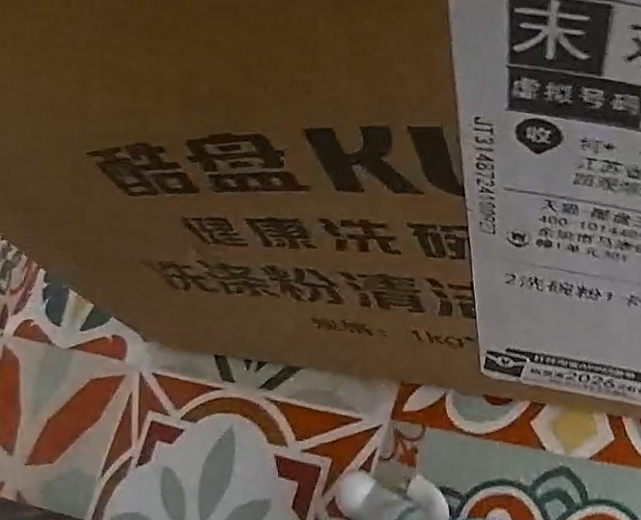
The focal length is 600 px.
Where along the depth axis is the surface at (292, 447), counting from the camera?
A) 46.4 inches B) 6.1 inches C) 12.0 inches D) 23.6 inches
B
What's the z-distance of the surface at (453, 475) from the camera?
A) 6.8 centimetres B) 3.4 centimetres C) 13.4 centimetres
C
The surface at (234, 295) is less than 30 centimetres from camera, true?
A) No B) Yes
B
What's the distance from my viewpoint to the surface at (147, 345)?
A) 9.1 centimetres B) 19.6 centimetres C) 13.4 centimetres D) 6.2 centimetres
B
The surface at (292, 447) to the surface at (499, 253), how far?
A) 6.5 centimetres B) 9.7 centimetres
B
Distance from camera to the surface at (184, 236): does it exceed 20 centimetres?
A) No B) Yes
A
